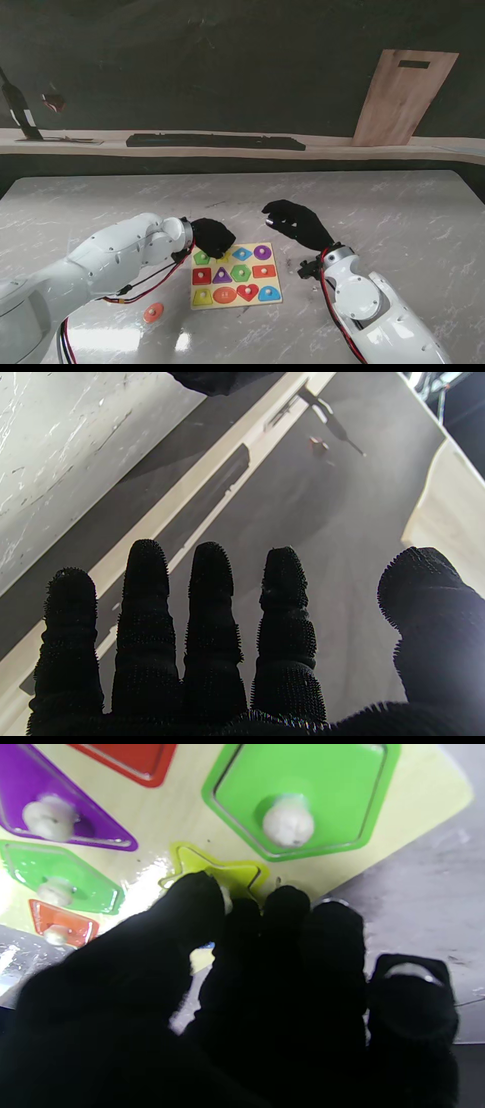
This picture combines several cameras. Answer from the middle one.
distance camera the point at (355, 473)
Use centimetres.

80.3cm.

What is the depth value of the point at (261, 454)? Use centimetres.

Maybe 66.1cm.

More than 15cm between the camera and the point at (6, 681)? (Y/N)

Y.

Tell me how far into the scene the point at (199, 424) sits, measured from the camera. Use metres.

Somewhere near 0.596m.

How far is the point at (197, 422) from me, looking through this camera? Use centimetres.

Approximately 59.6cm.

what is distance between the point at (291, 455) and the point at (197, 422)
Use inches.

It comes to 9.7in.

